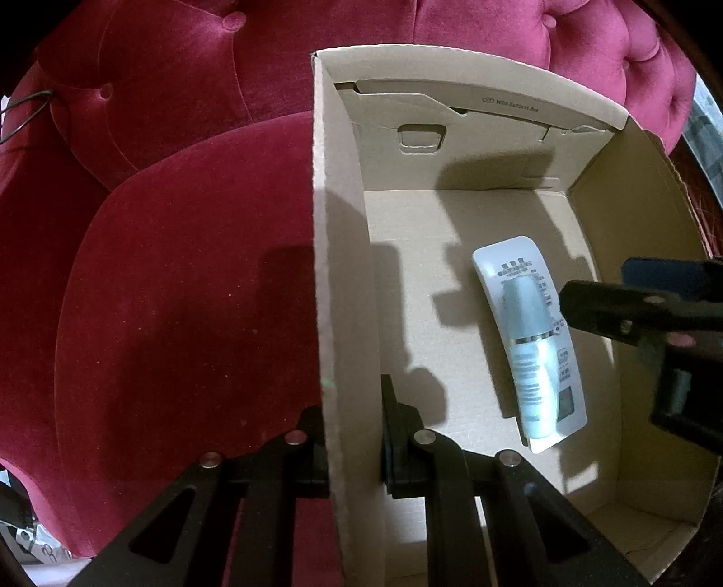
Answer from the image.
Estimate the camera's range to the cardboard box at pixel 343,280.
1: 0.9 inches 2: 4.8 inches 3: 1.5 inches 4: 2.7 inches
4

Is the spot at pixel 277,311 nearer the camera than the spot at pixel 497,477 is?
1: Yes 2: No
2

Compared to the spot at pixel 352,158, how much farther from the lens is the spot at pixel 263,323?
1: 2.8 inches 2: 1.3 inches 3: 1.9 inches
1

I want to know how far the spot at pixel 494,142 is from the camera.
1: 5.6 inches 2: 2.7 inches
1

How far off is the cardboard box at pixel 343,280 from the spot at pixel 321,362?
0.9 inches

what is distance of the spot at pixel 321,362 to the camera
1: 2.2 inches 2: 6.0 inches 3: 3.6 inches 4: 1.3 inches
1

